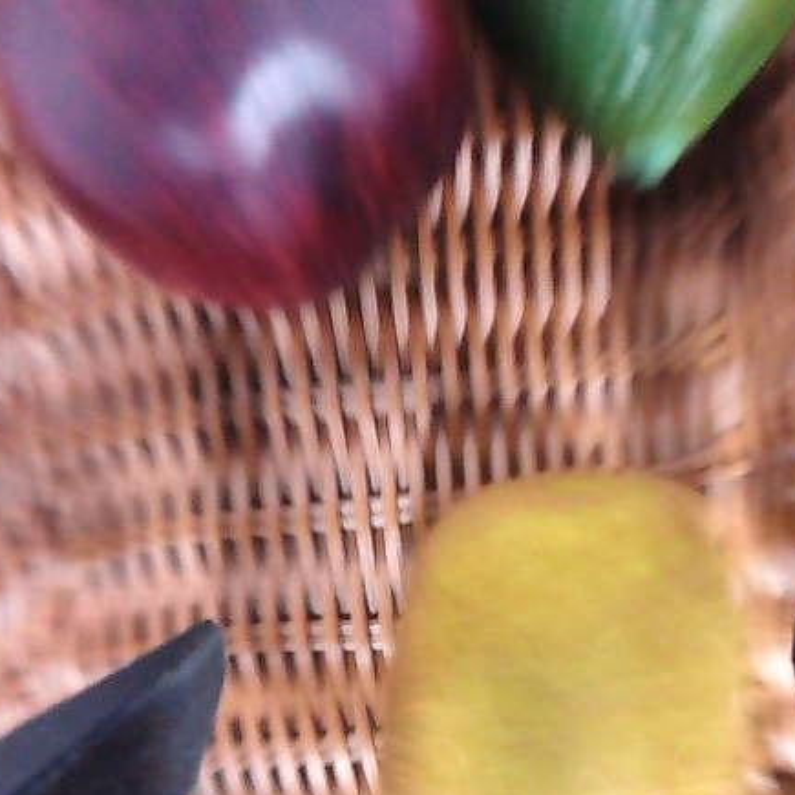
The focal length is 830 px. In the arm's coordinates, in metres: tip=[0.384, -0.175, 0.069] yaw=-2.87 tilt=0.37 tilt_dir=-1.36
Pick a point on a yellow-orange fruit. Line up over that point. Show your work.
Yellow-orange fruit: at (572, 678)
Where the gripper would land: (520, 639)
Offset right in the picture ≈ 0.006 m
Offset up in the picture ≈ -0.002 m
Picture right, in the arm's axes = (cos(yaw), sin(yaw)) = (cos(-2.87), sin(-2.87)) = (-0.963, -0.268)
Picture up, in the arm's axes = (-sin(yaw), cos(yaw)) = (0.268, -0.963)
Move = offset right × picture right + offset up × picture up = 0.006 × (-0.963, -0.268) + (-0.002) × (0.268, -0.963) = (-0.006, 0.000) m
Goal = tip + move = (0.384, -0.175) + (-0.006, 0.000) = (0.378, -0.175) m
Distance to move = √((-0.006)² + 0.000²) = 0.006 m
Lined up to begin with (within 0.02 m)? 0.006 < 0.02, so yes
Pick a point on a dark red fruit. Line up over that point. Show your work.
Dark red fruit: at (227, 137)
Where the gripper would land: (520, 639)
Offset right in the picture ≈ -0.034 m
Offset up in the picture ≈ 0.064 m
Picture right, in the arm's axes = (cos(yaw), sin(yaw)) = (cos(-2.87), sin(-2.87)) = (-0.963, -0.268)
Picture up, in the arm's axes = (-sin(yaw), cos(yaw)) = (0.268, -0.963)
Move = offset right × picture right + offset up × picture up = -0.034 × (-0.963, -0.268) + 0.064 × (0.268, -0.963) = (0.050, -0.053) m
Goal = tip + move = (0.384, -0.175) + (0.050, -0.053) = (0.434, -0.228) m
Distance to move = √(0.050² + (-0.053)²) = 0.073 m
Lined up to begin with (within 0.02 m)? 0.073 ≥ 0.02, so no
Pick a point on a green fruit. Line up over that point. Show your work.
Green fruit: at (646, 63)
Where the gripper would land: (520, 639)
Offset right in the picture ≈ 0.016 m
Offset up in the picture ≈ 0.077 m
Picture right, in the arm's axes = (cos(yaw), sin(yaw)) = (cos(-2.87), sin(-2.87)) = (-0.963, -0.268)
Picture up, in the arm's axes = (-sin(yaw), cos(yaw)) = (0.268, -0.963)
Move = offset right × picture right + offset up × picture up = 0.016 × (-0.963, -0.268) + 0.077 × (0.268, -0.963) = (0.005, -0.078) m
Goal = tip + move = (0.384, -0.175) + (0.005, -0.078) = (0.389, -0.253) m
Distance to move = √(0.005² + (-0.078)²) = 0.078 m
Lined up to begin with (within 0.02 m)? 0.078 ≥ 0.02, so no
